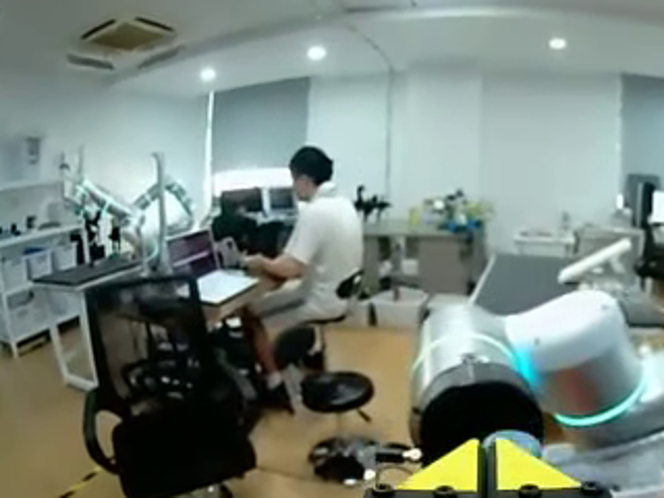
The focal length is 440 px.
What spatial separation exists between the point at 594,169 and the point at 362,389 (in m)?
3.839

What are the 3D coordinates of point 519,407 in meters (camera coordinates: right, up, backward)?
(0.096, -0.085, -0.207)

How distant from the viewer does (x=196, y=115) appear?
6060mm

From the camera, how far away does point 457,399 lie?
0.218 m

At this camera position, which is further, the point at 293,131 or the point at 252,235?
the point at 293,131

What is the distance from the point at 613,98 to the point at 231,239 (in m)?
4.609

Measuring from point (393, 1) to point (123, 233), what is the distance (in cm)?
256.6

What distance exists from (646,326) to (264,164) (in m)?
5.150

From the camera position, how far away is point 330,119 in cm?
527.0

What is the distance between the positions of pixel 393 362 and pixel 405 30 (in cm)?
276.8

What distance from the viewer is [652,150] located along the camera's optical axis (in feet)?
12.558

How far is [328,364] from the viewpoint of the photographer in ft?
9.495

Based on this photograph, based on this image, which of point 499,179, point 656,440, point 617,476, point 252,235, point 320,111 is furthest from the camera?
point 320,111

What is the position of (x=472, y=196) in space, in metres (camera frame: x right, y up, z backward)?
(1.486, 0.580, -4.542)

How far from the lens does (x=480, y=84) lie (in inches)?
173.28

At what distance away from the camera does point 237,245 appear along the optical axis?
5117 mm

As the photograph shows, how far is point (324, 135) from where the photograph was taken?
17.442 ft

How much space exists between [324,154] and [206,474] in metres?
1.618

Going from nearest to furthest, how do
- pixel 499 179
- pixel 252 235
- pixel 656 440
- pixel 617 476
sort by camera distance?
pixel 656 440, pixel 617 476, pixel 499 179, pixel 252 235

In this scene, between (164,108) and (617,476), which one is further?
(164,108)

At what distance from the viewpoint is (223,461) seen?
118.9cm

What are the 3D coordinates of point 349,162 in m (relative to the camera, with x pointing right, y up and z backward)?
(0.181, 1.014, -5.191)

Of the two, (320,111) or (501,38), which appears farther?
(320,111)
